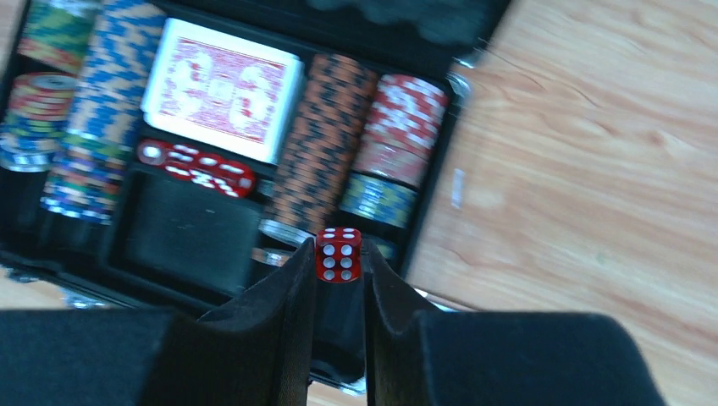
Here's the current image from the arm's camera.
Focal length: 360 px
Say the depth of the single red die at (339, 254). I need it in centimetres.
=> I'd estimate 14.4 centimetres.
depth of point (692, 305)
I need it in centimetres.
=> 24.1 centimetres or so.
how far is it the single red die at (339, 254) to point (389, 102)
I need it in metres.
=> About 0.106 metres apart.
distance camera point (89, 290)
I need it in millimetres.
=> Close to 233 millimetres.
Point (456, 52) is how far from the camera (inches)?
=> Looks like 8.2 inches.
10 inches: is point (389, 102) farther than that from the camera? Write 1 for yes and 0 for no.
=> 0
